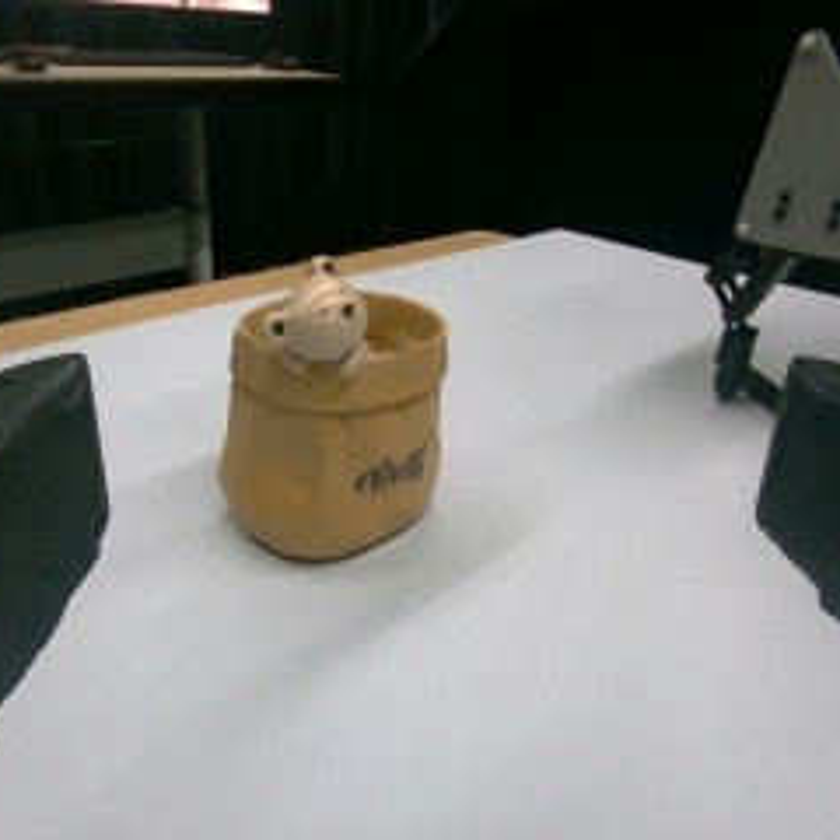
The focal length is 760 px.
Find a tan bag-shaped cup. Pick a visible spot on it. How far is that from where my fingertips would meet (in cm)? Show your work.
Where the fingertips would meet: pixel (449, 433), depth: about 11.2 cm
Tan bag-shaped cup: pixel (334, 435), depth: about 25.3 cm
Forward = object depth - fingertip depth = 25.3 - 11.2 = 14.1 cm
Right of the fingertips: about -2.6 cm
Down from the fingertips: about 0.3 cm
Straight-line distance = sqrt(forward^2 + right^2 + down^2) = sqrt(14.1^2 + (-2.6)^2 + 0.3^2) = 14.3 cm
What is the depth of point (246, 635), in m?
0.242
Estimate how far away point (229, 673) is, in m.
0.227
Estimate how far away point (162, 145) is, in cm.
209.8
